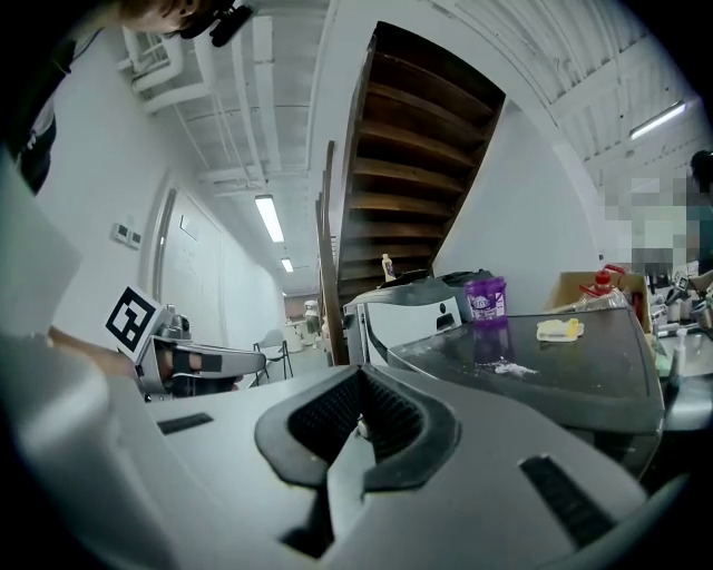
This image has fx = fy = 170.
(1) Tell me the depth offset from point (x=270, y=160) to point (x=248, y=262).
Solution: 146 centimeters
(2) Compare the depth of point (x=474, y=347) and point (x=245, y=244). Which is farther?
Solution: Point (x=245, y=244)
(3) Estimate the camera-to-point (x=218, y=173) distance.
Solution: 113 centimeters
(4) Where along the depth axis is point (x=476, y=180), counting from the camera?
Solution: 128 centimeters
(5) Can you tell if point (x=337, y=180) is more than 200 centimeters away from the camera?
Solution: No
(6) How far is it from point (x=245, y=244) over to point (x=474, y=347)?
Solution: 325 centimeters
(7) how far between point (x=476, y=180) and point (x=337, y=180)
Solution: 133 centimeters
